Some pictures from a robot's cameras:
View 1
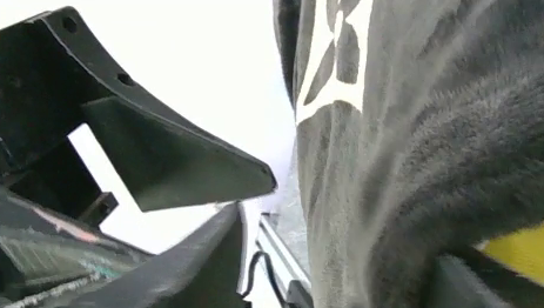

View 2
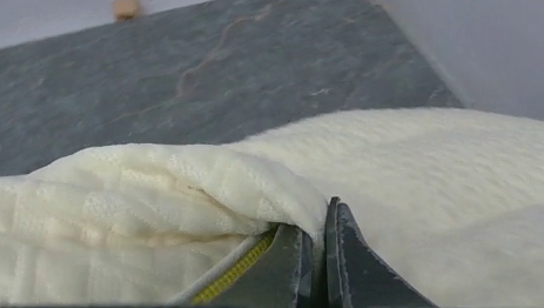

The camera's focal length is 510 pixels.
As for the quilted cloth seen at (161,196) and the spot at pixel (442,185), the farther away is the spot at pixel (442,185).
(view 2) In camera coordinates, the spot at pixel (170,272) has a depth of 16 cm.
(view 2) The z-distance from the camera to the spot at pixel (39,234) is 17 cm.
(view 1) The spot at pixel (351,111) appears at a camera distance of 26 cm.
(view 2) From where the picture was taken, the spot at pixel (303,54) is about 60 cm away.
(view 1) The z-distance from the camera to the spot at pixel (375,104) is 23 cm.
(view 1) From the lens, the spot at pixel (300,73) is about 37 cm away.
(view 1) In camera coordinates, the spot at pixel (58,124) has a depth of 23 cm.
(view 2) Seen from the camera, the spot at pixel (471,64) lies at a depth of 55 cm.
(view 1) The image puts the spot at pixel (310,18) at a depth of 35 cm.
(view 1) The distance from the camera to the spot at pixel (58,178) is 24 cm.
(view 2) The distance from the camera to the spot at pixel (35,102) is 59 cm.
